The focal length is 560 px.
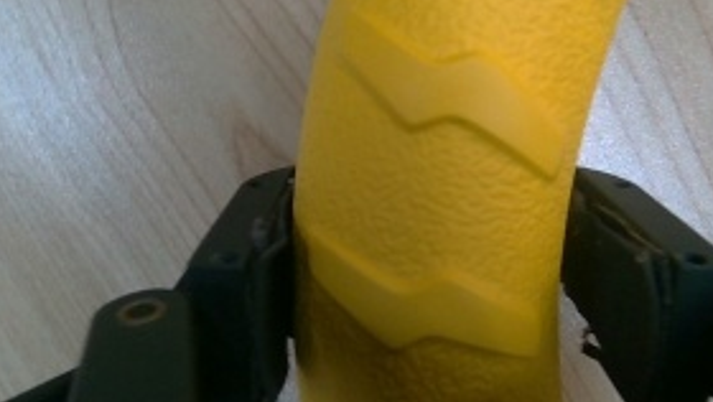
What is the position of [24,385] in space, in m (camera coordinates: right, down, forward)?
(-0.069, 0.038, 0.120)

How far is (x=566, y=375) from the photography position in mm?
112

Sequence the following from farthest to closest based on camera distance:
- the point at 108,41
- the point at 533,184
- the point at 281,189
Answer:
the point at 108,41 > the point at 281,189 > the point at 533,184

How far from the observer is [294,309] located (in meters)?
0.07

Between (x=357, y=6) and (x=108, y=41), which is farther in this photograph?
(x=108, y=41)

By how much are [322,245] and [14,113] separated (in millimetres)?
81

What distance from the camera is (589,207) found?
0.261 ft

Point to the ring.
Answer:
(446, 128)

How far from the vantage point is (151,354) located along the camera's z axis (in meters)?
0.06

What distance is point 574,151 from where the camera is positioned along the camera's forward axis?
0.06 meters

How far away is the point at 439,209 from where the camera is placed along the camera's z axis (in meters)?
0.06

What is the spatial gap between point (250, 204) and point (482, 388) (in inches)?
1.55

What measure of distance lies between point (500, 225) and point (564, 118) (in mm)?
14

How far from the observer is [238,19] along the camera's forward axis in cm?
10.6

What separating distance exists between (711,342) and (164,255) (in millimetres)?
95

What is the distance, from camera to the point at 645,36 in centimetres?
10.1

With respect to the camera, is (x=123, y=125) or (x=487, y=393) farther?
(x=123, y=125)

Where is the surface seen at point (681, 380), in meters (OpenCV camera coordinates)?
(0.040, 0.022, 0.066)
